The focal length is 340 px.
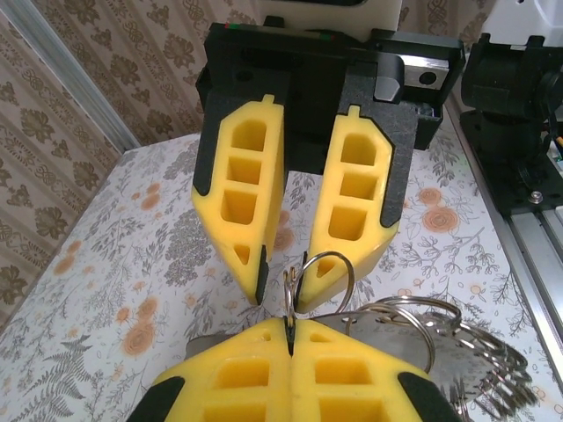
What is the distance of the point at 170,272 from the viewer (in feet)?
1.626

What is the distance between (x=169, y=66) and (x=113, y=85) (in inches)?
6.08

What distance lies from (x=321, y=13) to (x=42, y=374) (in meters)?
0.540

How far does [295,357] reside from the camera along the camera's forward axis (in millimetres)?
70

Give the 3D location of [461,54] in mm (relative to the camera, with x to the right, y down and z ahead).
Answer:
(63, -56, 122)

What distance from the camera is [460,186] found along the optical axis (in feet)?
1.404

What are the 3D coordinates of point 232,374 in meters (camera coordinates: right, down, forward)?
(-0.011, 0.035, 0.073)

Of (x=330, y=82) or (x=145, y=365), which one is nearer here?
(x=330, y=82)

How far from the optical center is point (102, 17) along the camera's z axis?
667 millimetres

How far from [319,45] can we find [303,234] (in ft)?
1.148

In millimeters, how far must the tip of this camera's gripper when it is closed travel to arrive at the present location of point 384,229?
42

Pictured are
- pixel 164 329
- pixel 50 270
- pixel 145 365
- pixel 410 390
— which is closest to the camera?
pixel 410 390

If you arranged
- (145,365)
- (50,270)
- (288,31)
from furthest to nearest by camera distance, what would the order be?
(50,270), (145,365), (288,31)

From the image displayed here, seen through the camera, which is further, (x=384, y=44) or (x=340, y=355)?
(x=384, y=44)

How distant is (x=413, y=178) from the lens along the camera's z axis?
463 millimetres

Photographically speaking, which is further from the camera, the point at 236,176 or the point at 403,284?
the point at 403,284

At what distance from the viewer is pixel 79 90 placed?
76.6cm

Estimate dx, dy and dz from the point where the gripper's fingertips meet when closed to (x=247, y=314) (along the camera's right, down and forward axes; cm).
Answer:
(-4.5, 8.7, 31.0)

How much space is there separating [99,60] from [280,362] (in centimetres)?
85.3

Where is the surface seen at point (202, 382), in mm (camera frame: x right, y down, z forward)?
(-15, 31, 62)

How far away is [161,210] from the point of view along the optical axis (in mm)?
610

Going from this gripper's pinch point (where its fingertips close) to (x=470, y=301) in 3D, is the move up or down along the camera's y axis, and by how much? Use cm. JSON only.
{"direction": "down", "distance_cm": 5.4}

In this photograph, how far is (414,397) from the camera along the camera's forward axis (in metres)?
0.056

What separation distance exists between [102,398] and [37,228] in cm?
40.9

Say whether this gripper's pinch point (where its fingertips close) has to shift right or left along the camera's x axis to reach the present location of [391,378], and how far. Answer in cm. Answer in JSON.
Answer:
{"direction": "right", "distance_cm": 1.8}

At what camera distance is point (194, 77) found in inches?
29.11

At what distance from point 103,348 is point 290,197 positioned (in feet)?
1.067
